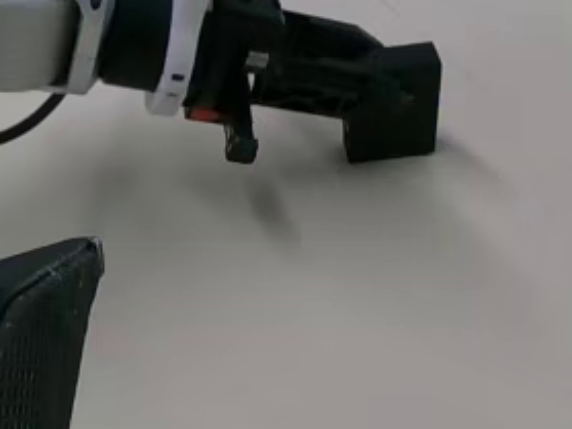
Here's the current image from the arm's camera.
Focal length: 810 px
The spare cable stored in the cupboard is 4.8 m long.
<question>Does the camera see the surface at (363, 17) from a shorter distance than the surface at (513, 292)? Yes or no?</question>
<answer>no</answer>
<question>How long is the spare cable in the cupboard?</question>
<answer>The spare cable in the cupboard is 4.8 m long.</answer>
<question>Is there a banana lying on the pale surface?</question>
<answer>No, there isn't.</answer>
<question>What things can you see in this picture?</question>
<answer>A black and grey robotic arm with a blocky black end, a dark cable, and a black textured piece at the lower left, all against a plain pale surface.</answer>
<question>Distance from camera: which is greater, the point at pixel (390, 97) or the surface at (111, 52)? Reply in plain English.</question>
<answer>Between the point at pixel (390, 97) and the surface at (111, 52), the object deeper in the scene is the point at pixel (390, 97).</answer>
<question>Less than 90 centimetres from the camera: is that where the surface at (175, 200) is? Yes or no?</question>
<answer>yes</answer>
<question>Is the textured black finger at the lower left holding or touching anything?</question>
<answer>Nothing can be seen touching the part of it that's in view.</answer>
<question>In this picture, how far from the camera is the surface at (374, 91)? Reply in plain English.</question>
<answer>From the viewpoint of this photo, the surface at (374, 91) is 36.0 centimetres away.</answer>
